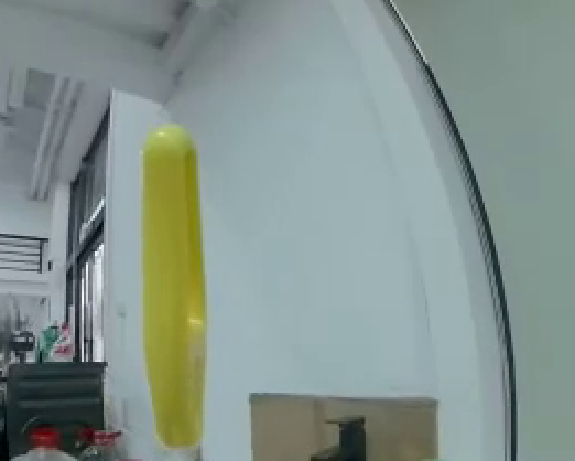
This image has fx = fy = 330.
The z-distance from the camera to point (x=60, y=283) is 450.3 centimetres.
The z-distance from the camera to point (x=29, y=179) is 495.8 centimetres.
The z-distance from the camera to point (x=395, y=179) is 84.7 centimetres.
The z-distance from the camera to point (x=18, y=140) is 448.0 centimetres.
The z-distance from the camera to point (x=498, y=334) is 74.0 centimetres.
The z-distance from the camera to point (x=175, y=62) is 174.3 centimetres.
